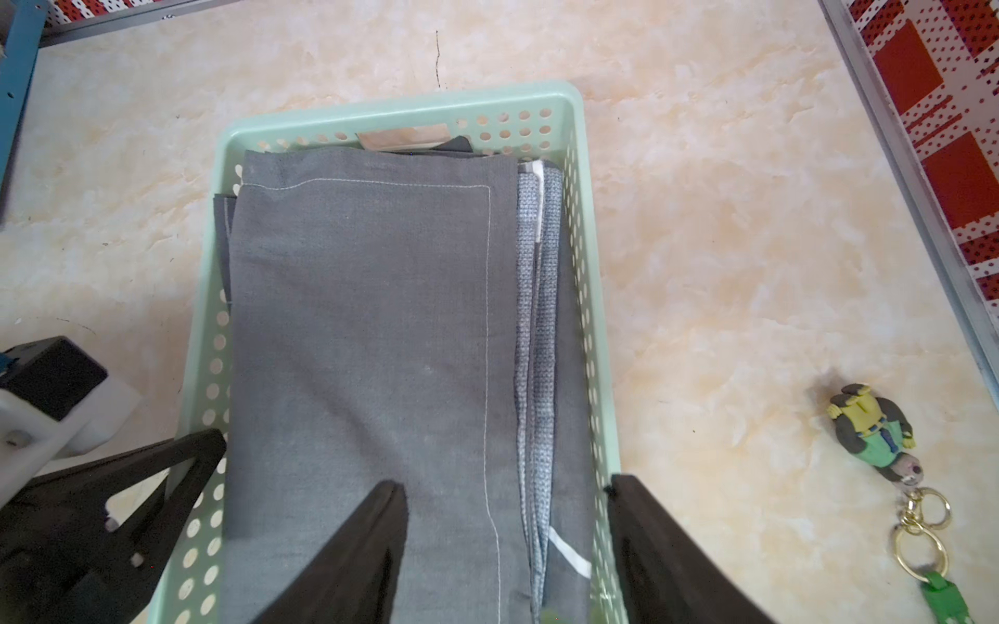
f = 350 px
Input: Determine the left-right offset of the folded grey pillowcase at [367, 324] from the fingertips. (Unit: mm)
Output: Should be 85 mm to the left.
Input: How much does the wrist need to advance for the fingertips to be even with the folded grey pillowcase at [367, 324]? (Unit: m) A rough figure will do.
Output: Approx. 0.13 m.
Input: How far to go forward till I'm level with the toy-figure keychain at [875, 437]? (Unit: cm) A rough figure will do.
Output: Still 11 cm.
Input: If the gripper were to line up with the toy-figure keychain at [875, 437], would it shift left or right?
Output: I'd say right.
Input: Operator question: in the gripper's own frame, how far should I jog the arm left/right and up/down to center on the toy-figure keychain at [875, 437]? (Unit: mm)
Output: Move the gripper 242 mm to the right and 82 mm down.
